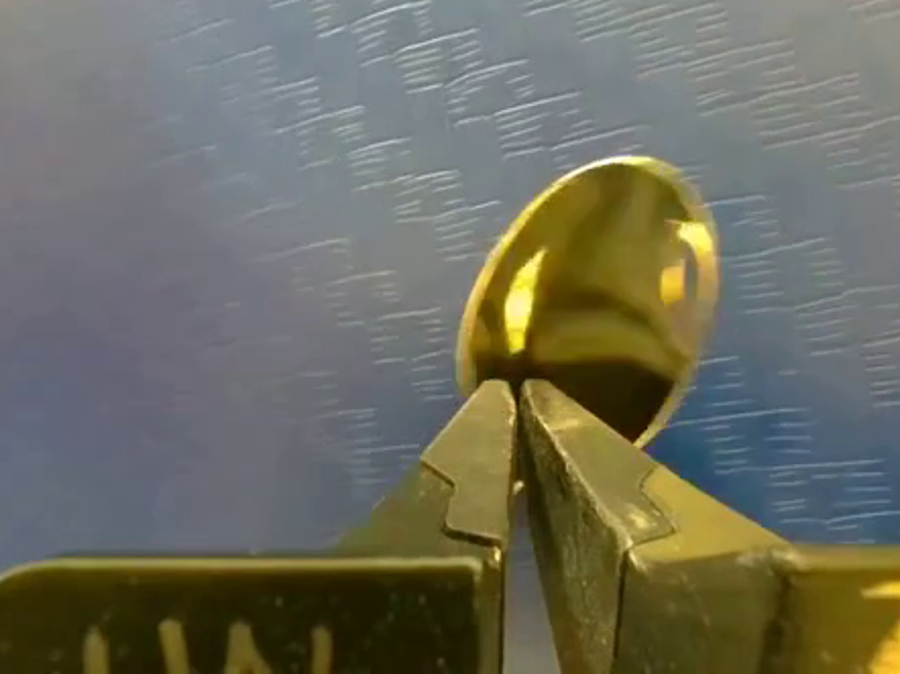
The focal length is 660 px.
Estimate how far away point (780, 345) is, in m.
0.11
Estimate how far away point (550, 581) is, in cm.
8.6
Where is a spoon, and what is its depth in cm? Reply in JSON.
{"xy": [593, 300], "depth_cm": 12.2}
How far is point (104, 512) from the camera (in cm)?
14.6
